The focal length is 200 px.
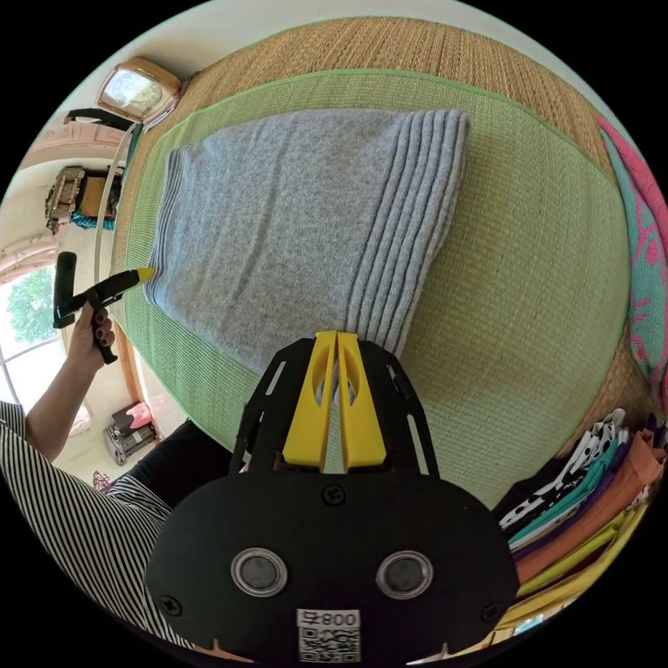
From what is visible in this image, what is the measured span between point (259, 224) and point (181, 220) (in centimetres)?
18.1

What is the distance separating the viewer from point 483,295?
14.8cm

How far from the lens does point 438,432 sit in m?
0.191

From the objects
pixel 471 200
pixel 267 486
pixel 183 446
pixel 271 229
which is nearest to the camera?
pixel 267 486

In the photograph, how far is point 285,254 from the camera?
18.3cm

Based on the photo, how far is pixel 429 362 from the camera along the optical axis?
0.592ft

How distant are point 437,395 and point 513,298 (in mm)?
122

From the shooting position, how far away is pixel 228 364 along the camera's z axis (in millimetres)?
275

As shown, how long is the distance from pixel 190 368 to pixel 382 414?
0.388 meters

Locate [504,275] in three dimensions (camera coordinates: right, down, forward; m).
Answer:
(0.153, -0.053, 0.136)

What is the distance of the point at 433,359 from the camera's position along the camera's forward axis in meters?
0.178

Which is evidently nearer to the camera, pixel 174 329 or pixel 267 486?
pixel 267 486

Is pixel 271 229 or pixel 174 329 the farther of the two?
pixel 174 329

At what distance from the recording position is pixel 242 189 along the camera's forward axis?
0.188 metres

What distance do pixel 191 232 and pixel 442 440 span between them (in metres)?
0.434

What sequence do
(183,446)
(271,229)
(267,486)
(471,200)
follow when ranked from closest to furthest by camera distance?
(267,486), (471,200), (271,229), (183,446)

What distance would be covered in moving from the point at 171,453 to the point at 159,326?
0.285 metres

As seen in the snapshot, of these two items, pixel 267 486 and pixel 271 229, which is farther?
pixel 271 229

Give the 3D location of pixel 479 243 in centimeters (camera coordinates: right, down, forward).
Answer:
(12.8, -8.1, 13.9)

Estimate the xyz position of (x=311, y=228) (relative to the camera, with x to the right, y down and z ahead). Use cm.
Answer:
(-2.1, -9.7, 17.0)

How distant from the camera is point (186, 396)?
1.163 ft

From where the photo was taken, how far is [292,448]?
60mm

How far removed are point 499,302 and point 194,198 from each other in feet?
1.339
